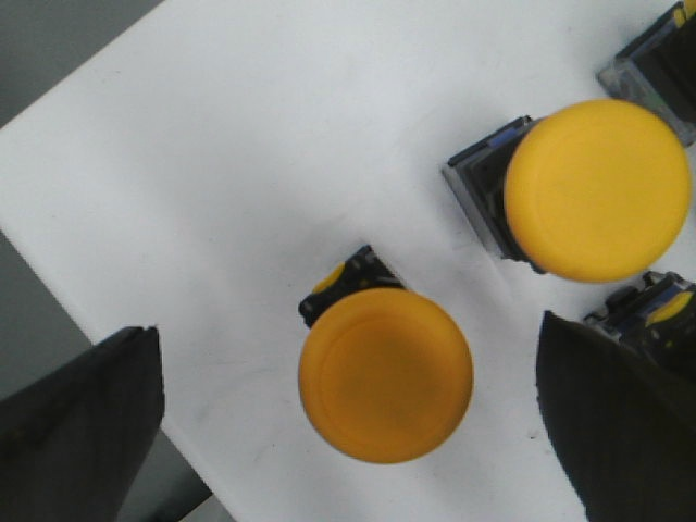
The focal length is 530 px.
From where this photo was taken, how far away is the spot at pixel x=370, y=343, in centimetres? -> I'd say 11.4 cm.
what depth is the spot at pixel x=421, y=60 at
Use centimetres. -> It's 18.4 cm away.
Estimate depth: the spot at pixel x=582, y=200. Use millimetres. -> 111 mm from the camera.
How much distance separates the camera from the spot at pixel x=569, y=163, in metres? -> 0.111 m from the camera.
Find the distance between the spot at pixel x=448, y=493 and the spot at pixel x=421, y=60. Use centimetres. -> Around 15.5 cm, point to point.
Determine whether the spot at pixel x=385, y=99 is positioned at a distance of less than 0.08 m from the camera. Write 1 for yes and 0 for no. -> 0
